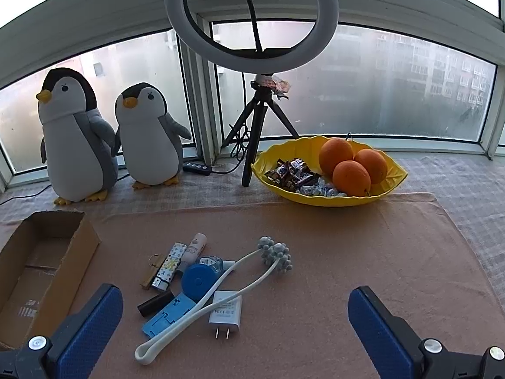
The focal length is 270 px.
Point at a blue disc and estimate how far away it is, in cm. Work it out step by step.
Position in the image: (198, 280)
Edge pixels: (185, 295), (208, 265)
Size in the image = sqrt((208 - 185)^2 + (295 - 265)^2) = 38 px
True size ≈ 5.0 cm
Depth = focal length * true size / size in the image = 270 * 5.0 / 38 = 35.5 cm
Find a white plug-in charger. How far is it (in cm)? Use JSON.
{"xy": [227, 316], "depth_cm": 29.7}
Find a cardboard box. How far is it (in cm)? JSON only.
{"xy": [24, 298], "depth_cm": 33.5}
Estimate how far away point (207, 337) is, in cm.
30.0
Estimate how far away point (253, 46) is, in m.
0.469
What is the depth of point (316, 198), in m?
0.407
